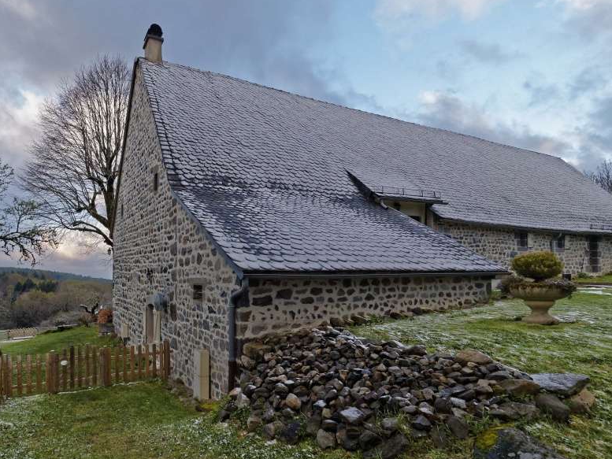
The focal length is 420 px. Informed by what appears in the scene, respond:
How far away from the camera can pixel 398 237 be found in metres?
10.4

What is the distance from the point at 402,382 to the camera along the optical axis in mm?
5130

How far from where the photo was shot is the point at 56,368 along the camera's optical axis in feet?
26.3

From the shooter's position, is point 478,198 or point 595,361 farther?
point 478,198

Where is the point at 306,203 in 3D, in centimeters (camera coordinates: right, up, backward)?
(0, 66, -1056)

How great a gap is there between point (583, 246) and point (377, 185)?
1240 centimetres

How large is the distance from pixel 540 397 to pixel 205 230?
547cm

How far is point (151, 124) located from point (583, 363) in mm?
10675

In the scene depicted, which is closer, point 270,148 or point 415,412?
point 415,412

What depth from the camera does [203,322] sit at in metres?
7.81

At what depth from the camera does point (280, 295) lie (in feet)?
23.9

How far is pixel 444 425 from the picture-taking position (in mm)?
4429

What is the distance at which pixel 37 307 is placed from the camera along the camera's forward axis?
3037 centimetres

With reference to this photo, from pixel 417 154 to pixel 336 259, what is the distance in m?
11.0

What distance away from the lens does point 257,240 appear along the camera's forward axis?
7680 millimetres

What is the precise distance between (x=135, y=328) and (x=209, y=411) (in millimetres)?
6911

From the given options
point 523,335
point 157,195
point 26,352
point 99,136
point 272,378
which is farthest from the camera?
point 99,136

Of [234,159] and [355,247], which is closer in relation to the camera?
[355,247]

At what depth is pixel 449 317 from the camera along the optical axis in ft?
29.1

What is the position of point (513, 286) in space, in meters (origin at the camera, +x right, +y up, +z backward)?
(3.91, -1.07, -8.26)

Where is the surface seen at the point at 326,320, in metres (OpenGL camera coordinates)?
(0.36, -1.69, -7.84)

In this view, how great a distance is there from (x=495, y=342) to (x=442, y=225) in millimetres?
8535

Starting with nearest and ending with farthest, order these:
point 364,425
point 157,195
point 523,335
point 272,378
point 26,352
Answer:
point 364,425
point 272,378
point 523,335
point 157,195
point 26,352
